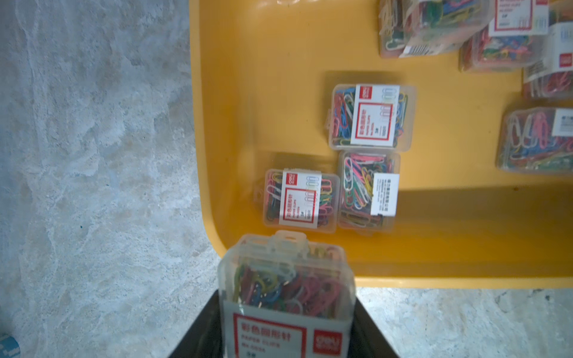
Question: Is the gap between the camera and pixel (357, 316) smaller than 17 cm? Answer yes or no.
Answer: yes

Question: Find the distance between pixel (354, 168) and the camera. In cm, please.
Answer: 18.6

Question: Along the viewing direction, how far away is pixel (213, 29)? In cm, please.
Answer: 15.1

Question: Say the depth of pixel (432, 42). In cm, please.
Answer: 16.3

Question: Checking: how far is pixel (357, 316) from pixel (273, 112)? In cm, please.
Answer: 17.8

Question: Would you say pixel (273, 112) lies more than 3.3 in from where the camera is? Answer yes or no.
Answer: yes

